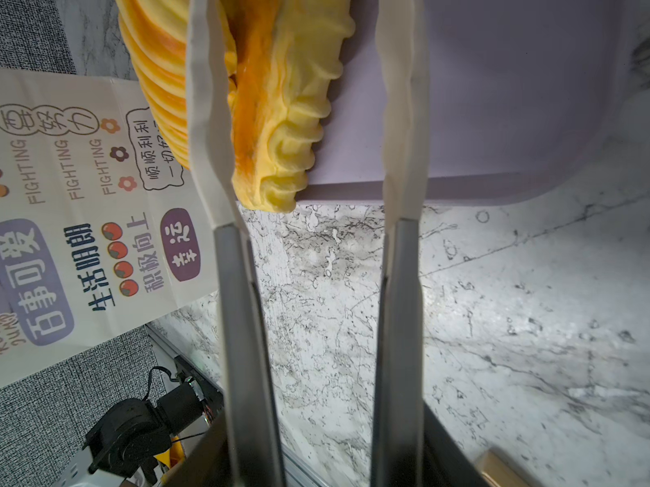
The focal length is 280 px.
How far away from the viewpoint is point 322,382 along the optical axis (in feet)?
0.828

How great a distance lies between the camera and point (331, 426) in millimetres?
261

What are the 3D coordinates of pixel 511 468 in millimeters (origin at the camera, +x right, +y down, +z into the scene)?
(102, 115, 153)

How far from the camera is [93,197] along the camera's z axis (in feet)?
0.753

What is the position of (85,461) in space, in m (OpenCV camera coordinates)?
(-0.328, 0.280, 0.389)

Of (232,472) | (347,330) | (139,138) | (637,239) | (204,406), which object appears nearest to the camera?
(232,472)

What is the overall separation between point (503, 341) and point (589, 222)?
6.4 centimetres

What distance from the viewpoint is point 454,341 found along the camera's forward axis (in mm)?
154

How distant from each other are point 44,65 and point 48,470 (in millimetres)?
800

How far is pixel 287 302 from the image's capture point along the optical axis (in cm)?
25.5

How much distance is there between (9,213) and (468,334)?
0.310 meters

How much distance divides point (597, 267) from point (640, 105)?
54 millimetres

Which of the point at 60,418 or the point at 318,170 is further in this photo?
the point at 60,418

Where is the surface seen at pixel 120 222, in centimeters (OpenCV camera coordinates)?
(-17.9, -1.8, 24.2)

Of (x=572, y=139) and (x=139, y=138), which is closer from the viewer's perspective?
(x=572, y=139)

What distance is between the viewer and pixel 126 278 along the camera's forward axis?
0.808ft

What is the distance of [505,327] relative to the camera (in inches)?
5.29

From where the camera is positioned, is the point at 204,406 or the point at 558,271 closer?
the point at 558,271

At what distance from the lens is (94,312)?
23.5 centimetres

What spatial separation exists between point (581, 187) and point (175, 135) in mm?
193

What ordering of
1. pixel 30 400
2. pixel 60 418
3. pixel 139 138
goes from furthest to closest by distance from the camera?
pixel 60 418 → pixel 30 400 → pixel 139 138

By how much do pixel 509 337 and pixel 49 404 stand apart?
2.845 ft

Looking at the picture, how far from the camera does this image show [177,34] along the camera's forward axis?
111 mm
